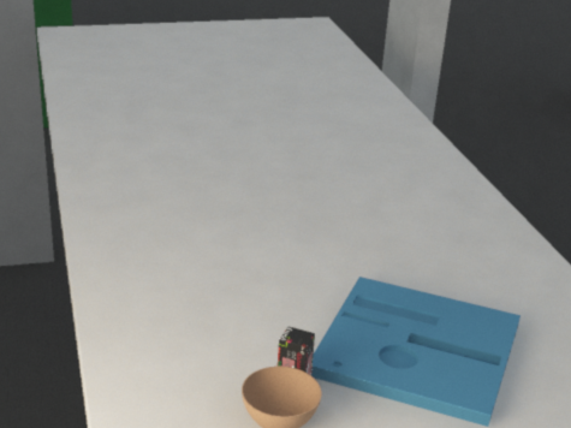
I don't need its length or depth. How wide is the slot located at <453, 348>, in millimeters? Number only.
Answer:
20
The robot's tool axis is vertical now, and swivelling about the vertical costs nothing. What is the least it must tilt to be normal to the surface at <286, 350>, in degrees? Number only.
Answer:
90
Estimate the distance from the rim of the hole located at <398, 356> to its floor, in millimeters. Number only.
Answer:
9
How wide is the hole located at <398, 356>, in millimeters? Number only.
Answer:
46
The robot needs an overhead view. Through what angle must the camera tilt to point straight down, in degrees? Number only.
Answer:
62
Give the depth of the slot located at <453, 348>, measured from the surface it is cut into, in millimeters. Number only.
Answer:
13
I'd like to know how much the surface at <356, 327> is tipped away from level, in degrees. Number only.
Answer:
2
